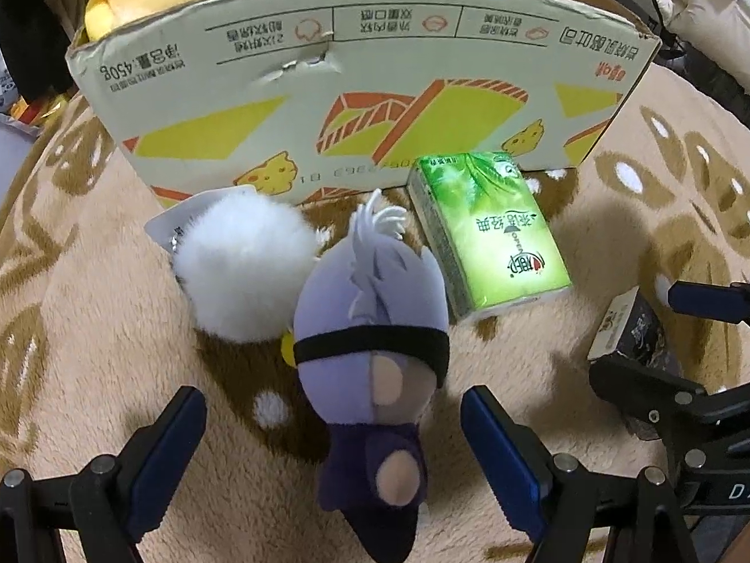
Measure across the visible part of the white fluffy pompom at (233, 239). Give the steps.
Physical span: about 5.7 cm
Endpoints: (196, 326), (255, 189)
Apparent span = sqrt((255 - 196)^2 + (326 - 189)^2) = 149 px
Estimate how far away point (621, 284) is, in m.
0.15
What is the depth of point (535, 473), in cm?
6.5
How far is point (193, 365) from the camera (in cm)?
14.8
